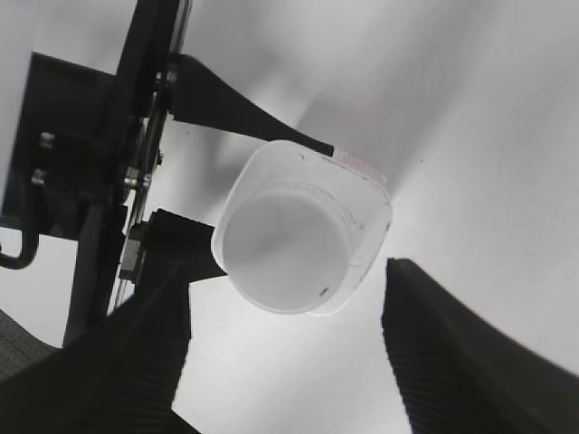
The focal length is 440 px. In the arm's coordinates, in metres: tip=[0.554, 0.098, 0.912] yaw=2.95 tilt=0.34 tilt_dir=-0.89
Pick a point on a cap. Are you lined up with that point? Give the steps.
Cap: pixel (281, 248)
Going straight down, the gripper lands at: (296, 277)
Error right in the image: about -0.005 m
Error up in the image: about 0.008 m
Image right, in the arm's axes = (cos(yaw), sin(yaw)) = (cos(2.95), sin(2.95)) = (-0.982, 0.190)
Image up, in the arm's axes = (-sin(yaw), cos(yaw)) = (-0.190, -0.982)
Move = error right * image right + error up * image up = -0.005 * (-0.982, 0.190) + 0.008 * (-0.190, -0.982) = (0.003, -0.009) m
New position = tip + move = (0.554, 0.098) + (0.003, -0.009) = (0.557, 0.089) m
Distance to move = sqrt(0.003^2 + (-0.009)^2) = 0.009 m
Lined up (within 0.02 m)? 0.009 < 0.02, so yes
